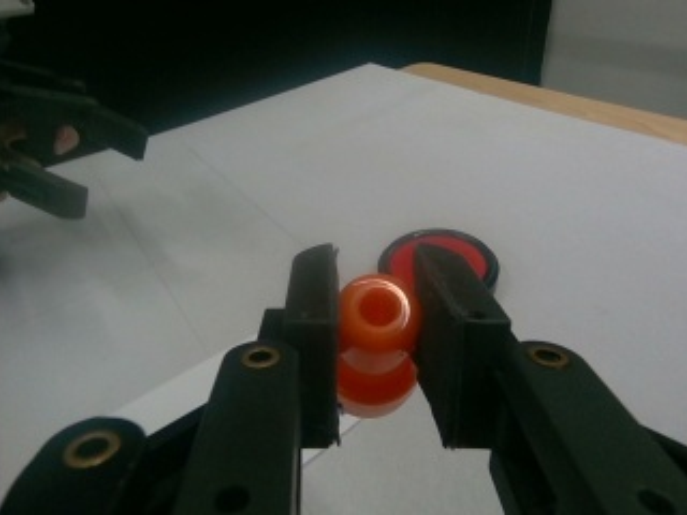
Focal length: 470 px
Say the depth of the surface at <524, 56>. Use millimetres.
1380 mm.
am i right that the orange spool at pixel <374, 342> is further from camera than the surface at <132, 82>
Nope.
Tell me whether the surface at <509, 254> is closer to the camera than the surface at <108, 256>.
Yep.
For this image, is the surface at <59, 121> less than 200 mm away from the camera?
Nope.
Which is at less depth: the surface at <59, 393> or the surface at <224, 209>?
The surface at <59, 393>.
Not the pixel distance, the real one: how far is the surface at <524, 56> from the surface at <509, 254>? Use millimetres.
1309 mm.
